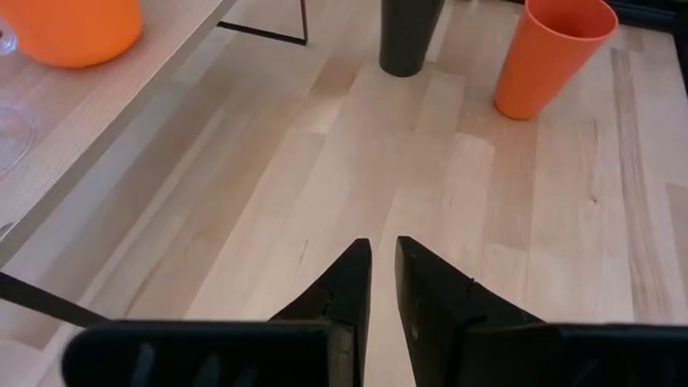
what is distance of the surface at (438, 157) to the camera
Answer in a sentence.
The surface at (438, 157) has a depth from the camera of 15.4 in.

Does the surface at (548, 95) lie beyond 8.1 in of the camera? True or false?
True

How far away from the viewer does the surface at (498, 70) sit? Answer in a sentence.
The surface at (498, 70) appears at a camera distance of 18.5 in.

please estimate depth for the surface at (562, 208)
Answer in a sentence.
The depth of the surface at (562, 208) is 14.3 in.

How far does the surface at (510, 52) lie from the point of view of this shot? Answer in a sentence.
The camera sees the surface at (510, 52) at a depth of 14.9 in.

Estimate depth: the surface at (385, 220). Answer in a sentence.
In this image, the depth of the surface at (385, 220) is roughly 13.8 in.

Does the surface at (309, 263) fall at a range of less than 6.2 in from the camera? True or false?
False

